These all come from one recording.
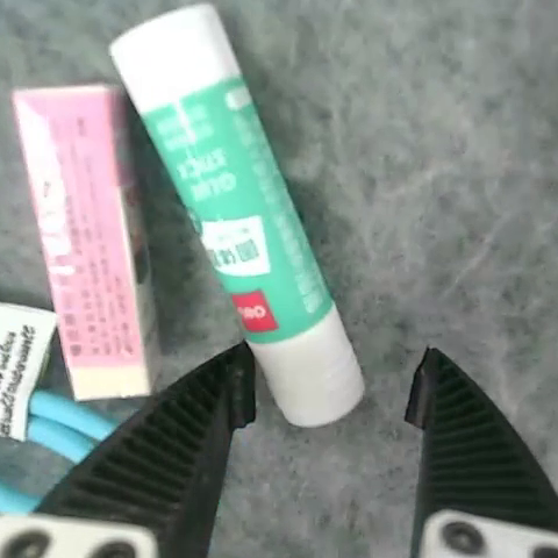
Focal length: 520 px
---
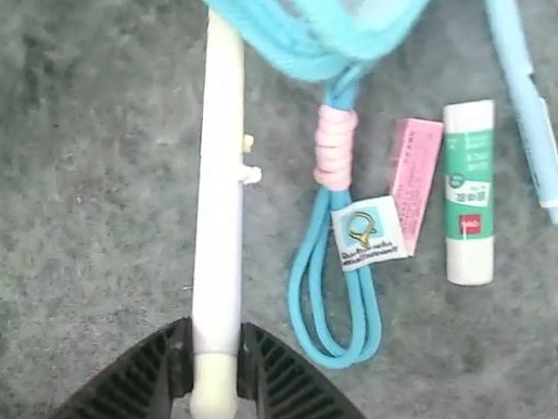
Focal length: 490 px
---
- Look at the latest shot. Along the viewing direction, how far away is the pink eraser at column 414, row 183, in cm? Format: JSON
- {"result_cm": 21.3}
